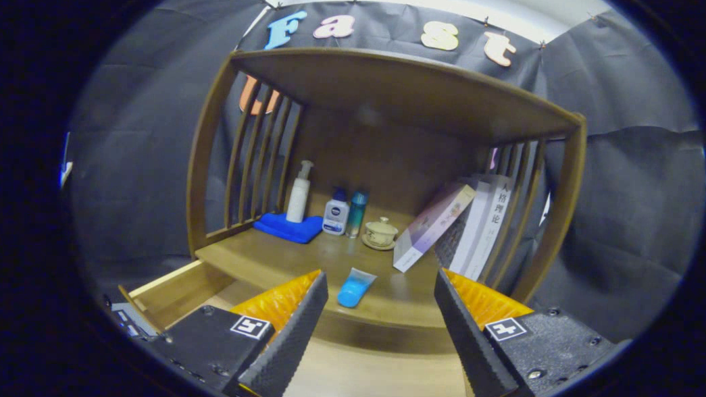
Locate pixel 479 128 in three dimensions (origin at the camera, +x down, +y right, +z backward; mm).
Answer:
(-168, 259, -376)

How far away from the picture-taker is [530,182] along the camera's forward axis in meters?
0.28

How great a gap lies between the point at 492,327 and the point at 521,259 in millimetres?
957

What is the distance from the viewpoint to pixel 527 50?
1.940 feet

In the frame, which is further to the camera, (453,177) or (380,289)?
(453,177)

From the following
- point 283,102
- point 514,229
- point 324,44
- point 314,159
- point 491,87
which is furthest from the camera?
point 324,44

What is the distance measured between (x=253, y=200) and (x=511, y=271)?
1.02m

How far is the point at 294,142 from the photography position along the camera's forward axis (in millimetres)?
571

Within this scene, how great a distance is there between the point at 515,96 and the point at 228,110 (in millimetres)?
1165

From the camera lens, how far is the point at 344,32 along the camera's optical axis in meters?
0.71

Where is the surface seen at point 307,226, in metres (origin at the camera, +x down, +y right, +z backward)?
(0.080, -0.115, -0.534)

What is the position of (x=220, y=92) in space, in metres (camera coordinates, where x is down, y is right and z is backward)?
(-0.186, -0.225, -0.259)

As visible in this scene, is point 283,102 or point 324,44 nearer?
point 283,102

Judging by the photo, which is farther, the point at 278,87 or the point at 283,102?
the point at 283,102

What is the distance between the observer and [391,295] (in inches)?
12.63

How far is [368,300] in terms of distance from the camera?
297 millimetres

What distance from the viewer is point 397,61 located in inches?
8.61

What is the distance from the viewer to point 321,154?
57.6 cm

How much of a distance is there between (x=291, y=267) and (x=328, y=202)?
237mm

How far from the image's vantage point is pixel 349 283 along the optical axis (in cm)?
30.3

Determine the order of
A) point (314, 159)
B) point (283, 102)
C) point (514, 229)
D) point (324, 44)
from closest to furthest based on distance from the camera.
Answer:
point (514, 229) < point (283, 102) < point (314, 159) < point (324, 44)

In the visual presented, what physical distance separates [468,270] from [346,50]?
48.5 centimetres

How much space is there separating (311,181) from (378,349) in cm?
49.1
